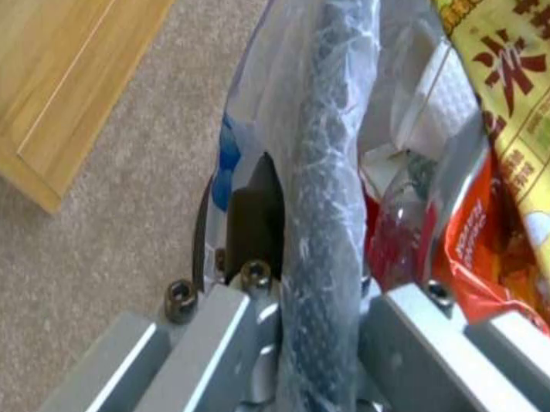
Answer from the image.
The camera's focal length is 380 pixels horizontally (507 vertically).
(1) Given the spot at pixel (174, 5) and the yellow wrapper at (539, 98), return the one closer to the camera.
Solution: The yellow wrapper at (539, 98)
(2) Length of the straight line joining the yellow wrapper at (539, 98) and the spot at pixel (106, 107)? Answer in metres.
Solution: 0.415 metres
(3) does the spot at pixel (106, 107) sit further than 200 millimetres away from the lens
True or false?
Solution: True
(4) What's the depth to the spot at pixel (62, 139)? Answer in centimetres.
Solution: 36.6 centimetres
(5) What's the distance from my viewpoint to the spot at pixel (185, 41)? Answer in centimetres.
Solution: 46.0 centimetres
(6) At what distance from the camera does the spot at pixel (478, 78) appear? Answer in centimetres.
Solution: 10.8 centimetres
